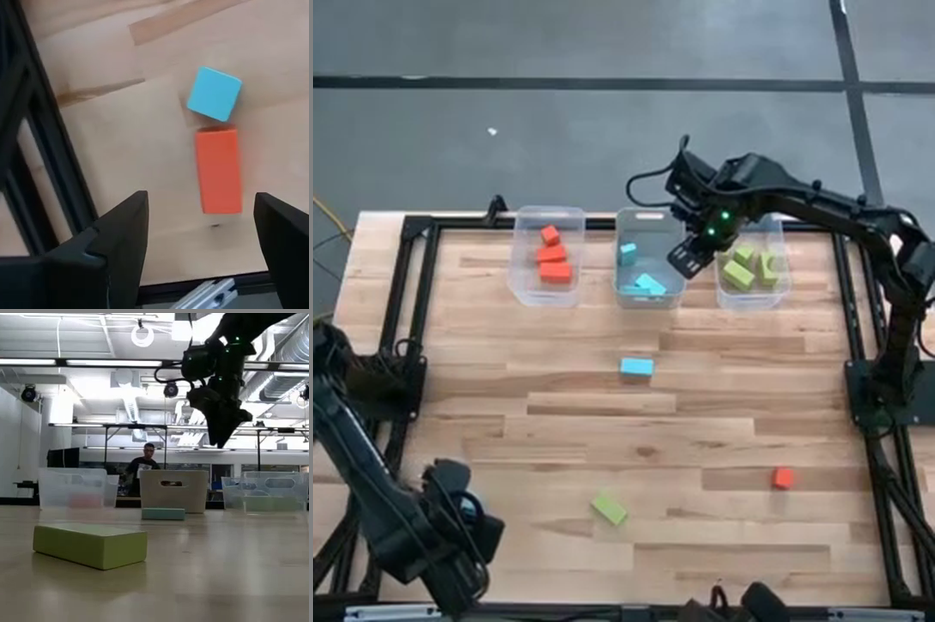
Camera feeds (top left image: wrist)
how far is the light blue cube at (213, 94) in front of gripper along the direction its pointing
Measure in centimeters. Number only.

9.0

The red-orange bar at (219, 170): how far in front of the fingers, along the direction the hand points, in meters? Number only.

0.086

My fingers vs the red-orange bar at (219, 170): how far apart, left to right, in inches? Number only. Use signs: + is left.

-0.6

